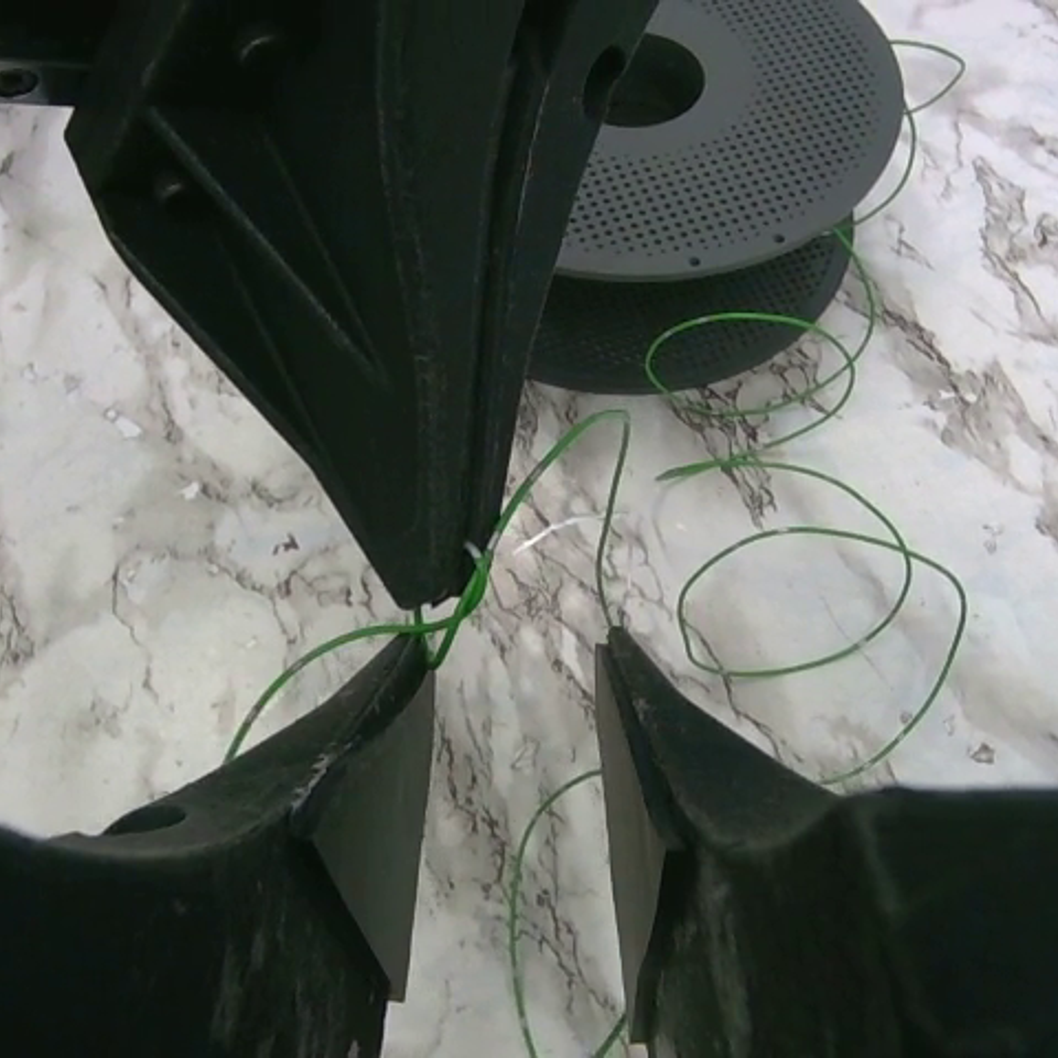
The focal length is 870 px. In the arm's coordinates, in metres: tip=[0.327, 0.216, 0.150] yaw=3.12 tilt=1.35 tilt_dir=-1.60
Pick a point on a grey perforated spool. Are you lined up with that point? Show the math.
Grey perforated spool: pixel (779, 93)
Spot straight below the gripper: (529, 801)
Offset right in the image ≈ 0.092 m
Offset up in the image ≈ 0.236 m
Image right, in the arm's axes = (cos(yaw), sin(yaw)) = (cos(3.12), sin(3.12)) = (-1.000, 0.022)
Image up, in the arm's axes = (-sin(yaw), cos(yaw)) = (-0.022, -1.000)
Move = offset right × image right + offset up × image up = 0.092 × (-1.000, 0.022) + 0.236 × (-0.022, -1.000) = (-0.097, -0.234) m
Target = tip + move = (0.327, 0.216) + (-0.097, -0.234) = (0.230, -0.018) m
Length of the move = √((-0.097)² + (-0.234)²) = 0.253 m
Lined up (within 0.02 m)? 0.253 ≥ 0.02, so no
